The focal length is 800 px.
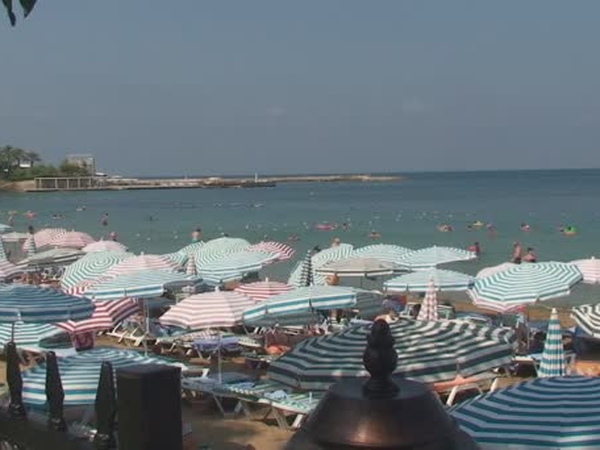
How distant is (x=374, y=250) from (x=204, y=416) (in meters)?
10.1

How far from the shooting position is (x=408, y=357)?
7841 millimetres

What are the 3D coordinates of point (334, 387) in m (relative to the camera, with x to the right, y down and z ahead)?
(0.05, 0.21, 1.06)

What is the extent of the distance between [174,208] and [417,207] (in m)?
23.8

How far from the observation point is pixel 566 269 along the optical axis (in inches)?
577

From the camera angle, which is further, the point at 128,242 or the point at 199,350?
the point at 128,242

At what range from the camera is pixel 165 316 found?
39.5 feet

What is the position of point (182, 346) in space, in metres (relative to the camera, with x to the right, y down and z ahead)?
(-2.16, 2.23, 14.61)

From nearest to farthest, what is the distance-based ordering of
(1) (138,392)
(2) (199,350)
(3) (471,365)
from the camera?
(1) (138,392) → (3) (471,365) → (2) (199,350)

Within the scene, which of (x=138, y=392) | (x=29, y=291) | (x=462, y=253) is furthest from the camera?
(x=462, y=253)

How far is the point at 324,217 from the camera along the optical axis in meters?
61.3

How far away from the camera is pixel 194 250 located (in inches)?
899

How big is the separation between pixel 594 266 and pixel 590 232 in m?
29.2

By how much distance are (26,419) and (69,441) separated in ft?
0.84

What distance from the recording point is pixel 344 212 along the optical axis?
68033mm

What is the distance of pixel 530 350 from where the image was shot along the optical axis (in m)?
13.4

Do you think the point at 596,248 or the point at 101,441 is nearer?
the point at 101,441

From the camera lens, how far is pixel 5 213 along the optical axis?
220ft

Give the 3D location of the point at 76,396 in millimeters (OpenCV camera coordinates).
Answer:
(-1995, 1537, 7101)

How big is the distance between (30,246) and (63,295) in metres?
15.4

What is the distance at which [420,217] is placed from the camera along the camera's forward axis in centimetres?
5937

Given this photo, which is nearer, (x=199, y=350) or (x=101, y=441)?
(x=101, y=441)

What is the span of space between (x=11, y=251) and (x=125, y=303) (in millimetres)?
19975
